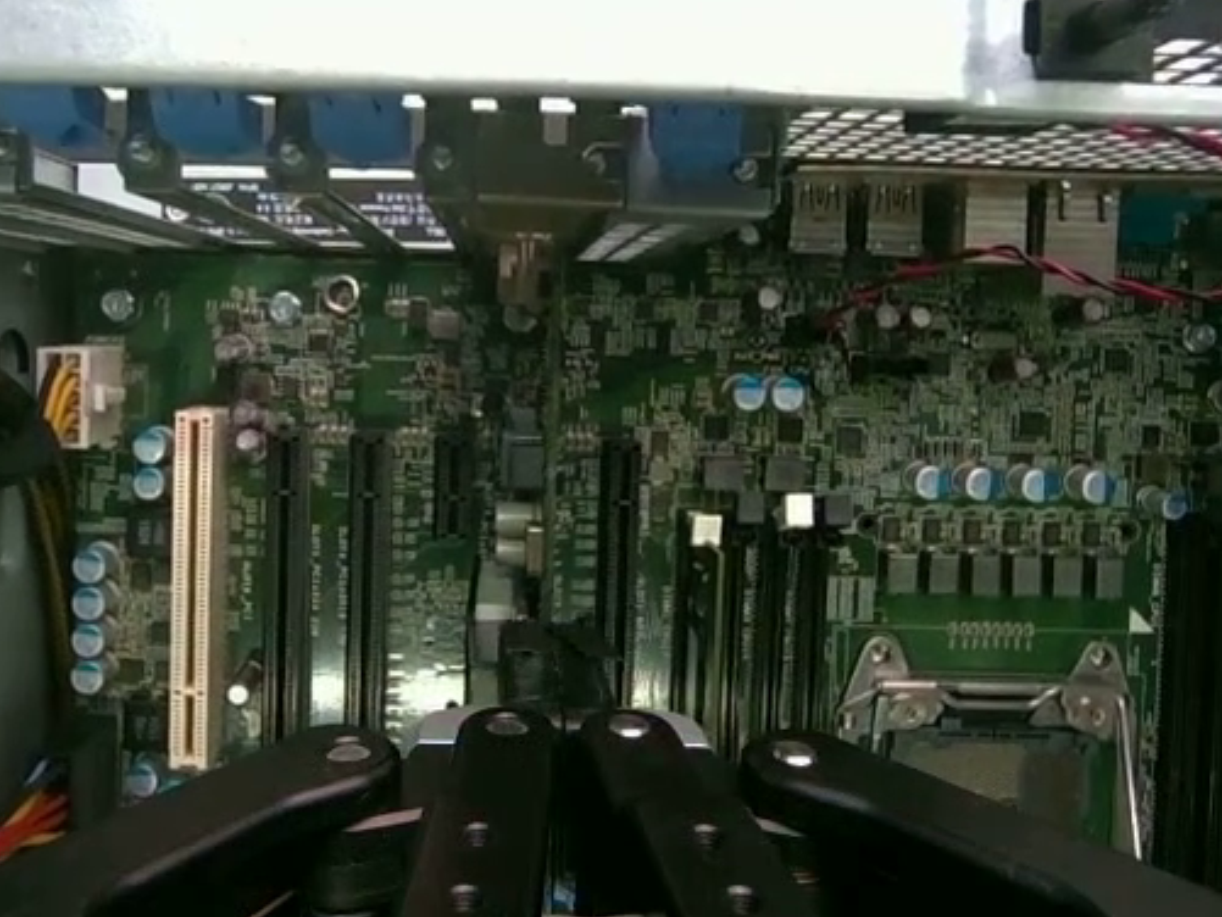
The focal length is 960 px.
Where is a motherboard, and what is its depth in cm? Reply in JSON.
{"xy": [835, 496], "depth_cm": 22.0}
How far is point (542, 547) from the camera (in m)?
0.166
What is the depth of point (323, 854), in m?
0.094
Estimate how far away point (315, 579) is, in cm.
24.0
